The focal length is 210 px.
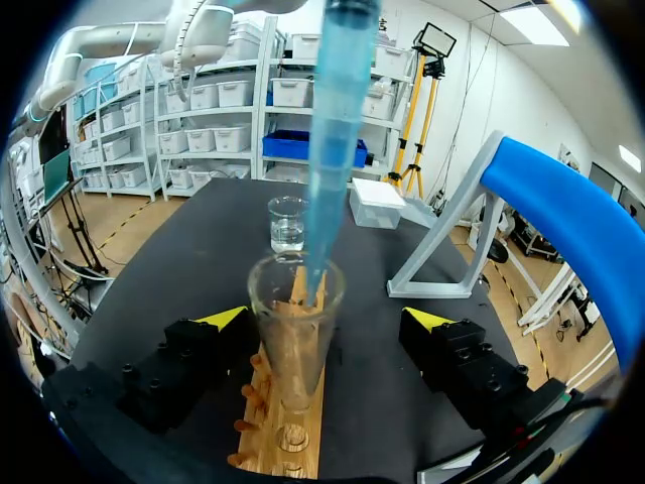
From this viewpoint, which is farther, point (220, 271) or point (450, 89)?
point (450, 89)

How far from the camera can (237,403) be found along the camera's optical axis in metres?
0.154

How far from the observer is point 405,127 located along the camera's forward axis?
4.600 ft

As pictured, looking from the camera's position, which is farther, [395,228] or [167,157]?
[167,157]

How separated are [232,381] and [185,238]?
293mm

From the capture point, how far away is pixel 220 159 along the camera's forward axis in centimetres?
194.5

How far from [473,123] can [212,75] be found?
2.980 meters

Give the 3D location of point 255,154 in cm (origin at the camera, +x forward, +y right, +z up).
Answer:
(165.5, -60.9, 68.8)

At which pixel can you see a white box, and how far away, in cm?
(378, 202), 43.4 cm

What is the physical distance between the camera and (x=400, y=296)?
30.8 cm

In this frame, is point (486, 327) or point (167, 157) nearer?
point (486, 327)

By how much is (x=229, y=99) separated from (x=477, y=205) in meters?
3.064

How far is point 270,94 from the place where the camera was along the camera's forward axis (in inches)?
56.15

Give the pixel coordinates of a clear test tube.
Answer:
(294, 337)

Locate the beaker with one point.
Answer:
[287, 223]

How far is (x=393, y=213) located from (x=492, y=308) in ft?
0.963

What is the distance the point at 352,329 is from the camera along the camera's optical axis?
25.7 centimetres

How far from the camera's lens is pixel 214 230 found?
38.8 centimetres

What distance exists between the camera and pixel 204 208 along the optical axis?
0.452 metres

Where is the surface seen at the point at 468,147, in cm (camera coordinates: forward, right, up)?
(198.6, 169.7, 105.3)
